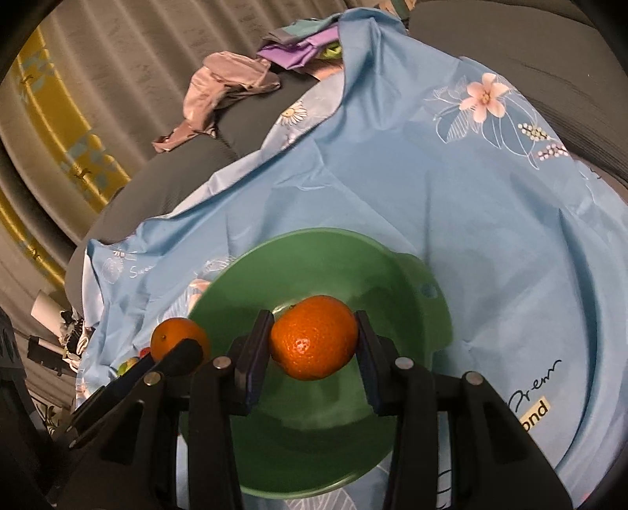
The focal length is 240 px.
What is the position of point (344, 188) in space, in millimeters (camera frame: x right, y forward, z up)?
(43, 357, 104)

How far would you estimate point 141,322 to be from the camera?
14.03 inches

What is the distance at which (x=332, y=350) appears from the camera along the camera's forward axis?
0.289 feet

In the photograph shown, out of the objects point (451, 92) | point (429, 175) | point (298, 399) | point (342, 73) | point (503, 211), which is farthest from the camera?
point (342, 73)

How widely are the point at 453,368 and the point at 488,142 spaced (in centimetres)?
35.0

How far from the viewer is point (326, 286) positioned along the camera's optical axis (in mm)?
231

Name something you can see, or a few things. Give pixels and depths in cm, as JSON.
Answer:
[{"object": "green bowl", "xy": [298, 246], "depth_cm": 21.3}]

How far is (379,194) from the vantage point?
31.8 cm

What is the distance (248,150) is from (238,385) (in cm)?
53.7

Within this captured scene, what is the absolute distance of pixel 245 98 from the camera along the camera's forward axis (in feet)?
1.551

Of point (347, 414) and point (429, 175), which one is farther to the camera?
point (429, 175)

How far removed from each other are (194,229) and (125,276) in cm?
25.1

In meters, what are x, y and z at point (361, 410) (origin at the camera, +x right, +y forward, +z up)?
(0.036, 0.158, -0.120)

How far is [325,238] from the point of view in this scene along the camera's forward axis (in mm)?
195

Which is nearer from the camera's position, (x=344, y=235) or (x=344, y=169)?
(x=344, y=235)

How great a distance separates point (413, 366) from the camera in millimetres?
71

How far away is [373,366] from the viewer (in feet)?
0.250

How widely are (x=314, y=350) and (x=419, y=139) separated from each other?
16.43 inches
